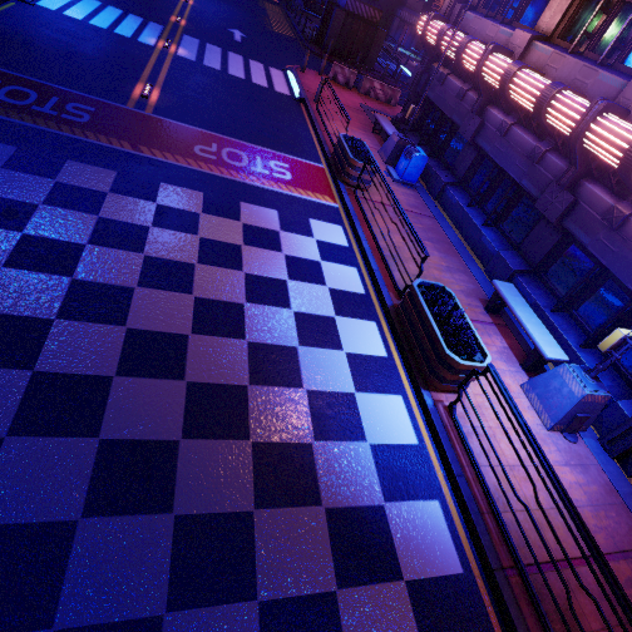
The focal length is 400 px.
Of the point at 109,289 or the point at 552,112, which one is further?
the point at 552,112

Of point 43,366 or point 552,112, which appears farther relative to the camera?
point 552,112

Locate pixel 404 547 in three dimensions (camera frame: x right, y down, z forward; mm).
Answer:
(1164, 3005, 5242)

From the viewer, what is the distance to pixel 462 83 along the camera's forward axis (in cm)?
1412

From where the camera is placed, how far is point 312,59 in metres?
26.0

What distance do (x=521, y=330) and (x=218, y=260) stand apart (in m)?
7.46

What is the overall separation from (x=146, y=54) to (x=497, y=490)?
1797cm

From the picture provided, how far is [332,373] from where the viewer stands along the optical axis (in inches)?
275

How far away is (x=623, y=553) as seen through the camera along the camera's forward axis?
20.0 ft

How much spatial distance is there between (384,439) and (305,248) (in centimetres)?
491

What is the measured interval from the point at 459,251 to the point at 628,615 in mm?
9483

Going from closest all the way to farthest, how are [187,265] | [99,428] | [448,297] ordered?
[99,428]
[187,265]
[448,297]

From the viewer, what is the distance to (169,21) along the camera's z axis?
64.9 feet

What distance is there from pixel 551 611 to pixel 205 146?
12.4 metres

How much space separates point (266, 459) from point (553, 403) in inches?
222

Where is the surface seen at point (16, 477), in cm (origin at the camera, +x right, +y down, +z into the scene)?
(-313, 169, 442)

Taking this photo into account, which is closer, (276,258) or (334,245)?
(276,258)

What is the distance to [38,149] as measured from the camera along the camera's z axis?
28.3ft

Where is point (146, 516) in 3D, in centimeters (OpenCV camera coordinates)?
(-185, 219, 455)

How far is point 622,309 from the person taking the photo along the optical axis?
318 inches

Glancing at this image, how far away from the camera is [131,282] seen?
22.6 feet

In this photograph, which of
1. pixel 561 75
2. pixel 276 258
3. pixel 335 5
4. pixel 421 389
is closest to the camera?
pixel 421 389

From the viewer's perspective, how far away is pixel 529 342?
9576mm
